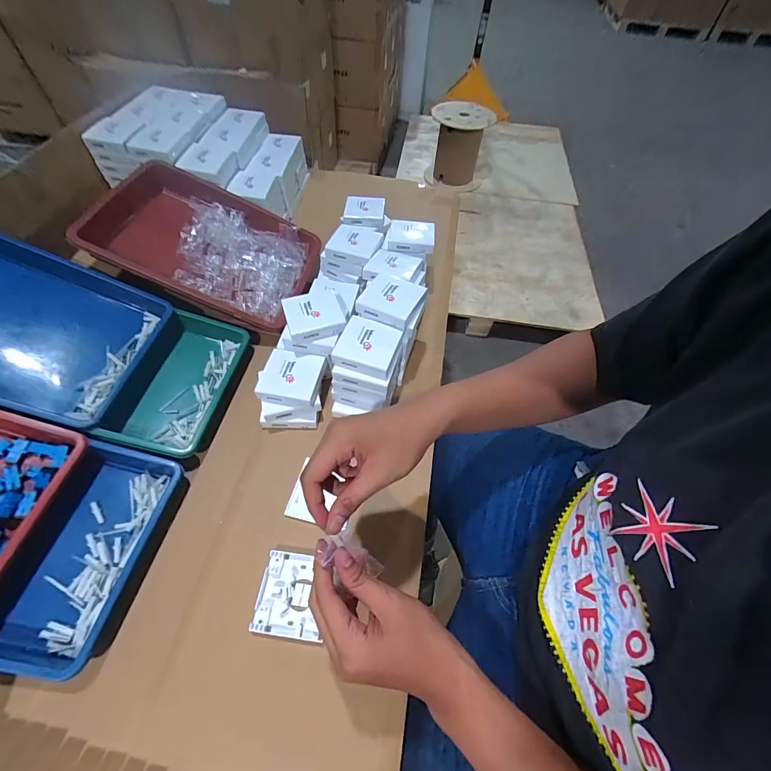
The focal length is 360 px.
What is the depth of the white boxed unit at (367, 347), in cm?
53.5
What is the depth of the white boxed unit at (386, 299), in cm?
56.2
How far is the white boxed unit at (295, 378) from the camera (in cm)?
55.1
